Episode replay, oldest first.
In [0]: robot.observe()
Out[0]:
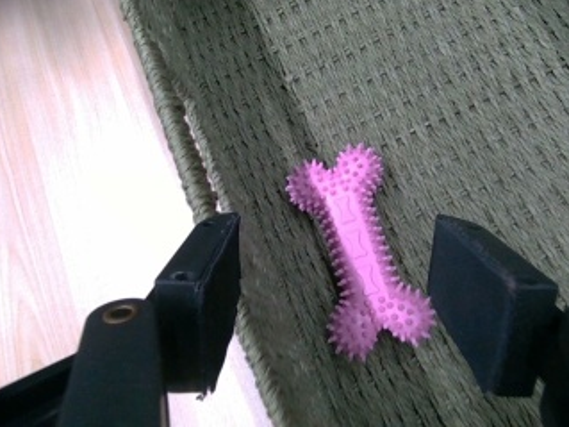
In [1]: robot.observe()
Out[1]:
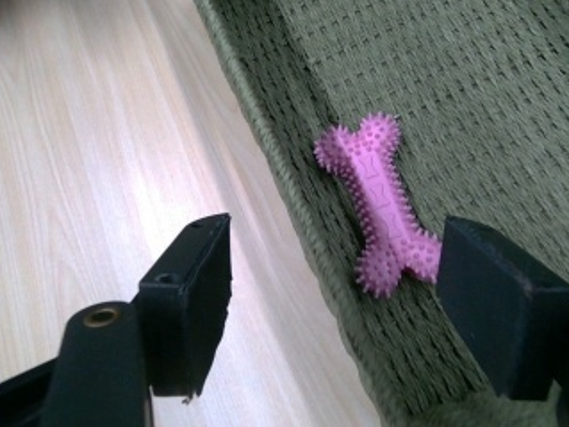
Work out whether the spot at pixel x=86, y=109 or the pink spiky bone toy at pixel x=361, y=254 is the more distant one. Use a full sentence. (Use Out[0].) Of the spot at pixel x=86, y=109 and the pink spiky bone toy at pixel x=361, y=254, the more distant from the viewpoint is the spot at pixel x=86, y=109.
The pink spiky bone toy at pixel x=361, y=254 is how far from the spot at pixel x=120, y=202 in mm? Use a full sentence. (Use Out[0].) The distance of the spot at pixel x=120, y=202 from the pink spiky bone toy at pixel x=361, y=254 is about 178 mm.
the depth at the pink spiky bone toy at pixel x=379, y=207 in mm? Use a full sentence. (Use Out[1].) From the look of it, the pink spiky bone toy at pixel x=379, y=207 is 240 mm from the camera.
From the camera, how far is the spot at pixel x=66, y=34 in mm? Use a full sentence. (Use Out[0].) The distance between the camera and the spot at pixel x=66, y=34 comes out to 329 mm.
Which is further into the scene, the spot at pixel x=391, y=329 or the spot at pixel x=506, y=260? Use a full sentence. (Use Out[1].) Measured from the camera, the farther of the spot at pixel x=391, y=329 and the spot at pixel x=506, y=260 is the spot at pixel x=391, y=329.
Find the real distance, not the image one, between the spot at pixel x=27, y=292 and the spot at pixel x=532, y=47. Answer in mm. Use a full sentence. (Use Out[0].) The actual distance between the spot at pixel x=27, y=292 and the spot at pixel x=532, y=47 is close to 386 mm.
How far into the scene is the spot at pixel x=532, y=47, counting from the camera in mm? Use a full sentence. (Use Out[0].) Seen from the camera, the spot at pixel x=532, y=47 lies at a depth of 248 mm.
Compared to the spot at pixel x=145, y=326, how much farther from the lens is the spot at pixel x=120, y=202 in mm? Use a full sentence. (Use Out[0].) The distance from the camera to the spot at pixel x=120, y=202 minus the distance to the spot at pixel x=145, y=326 comes out to 220 mm.
